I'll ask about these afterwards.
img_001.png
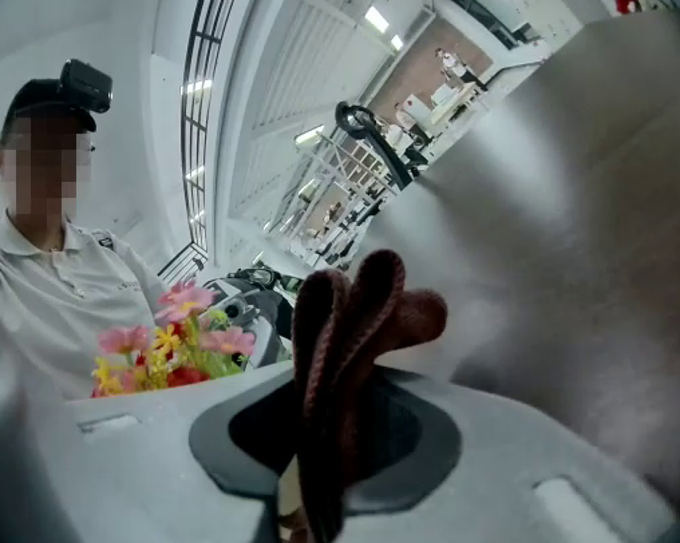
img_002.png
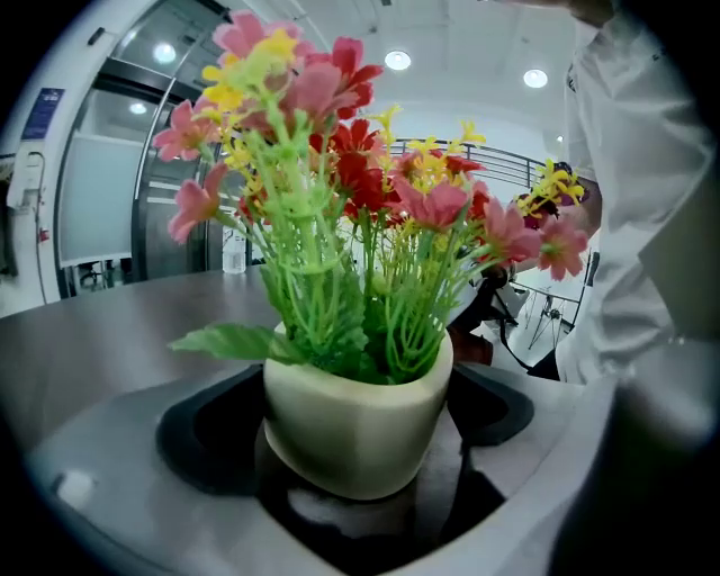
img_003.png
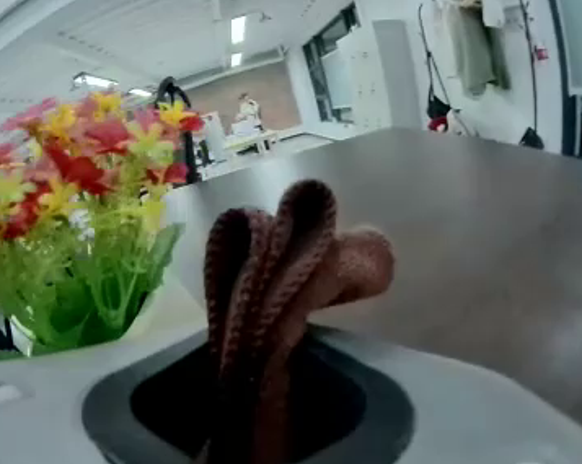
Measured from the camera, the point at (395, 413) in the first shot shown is 7.4 cm away.
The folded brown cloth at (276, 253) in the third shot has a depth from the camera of 7.8 cm.
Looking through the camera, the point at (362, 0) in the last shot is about 239.7 cm away.
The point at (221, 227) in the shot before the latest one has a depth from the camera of 195.0 cm.
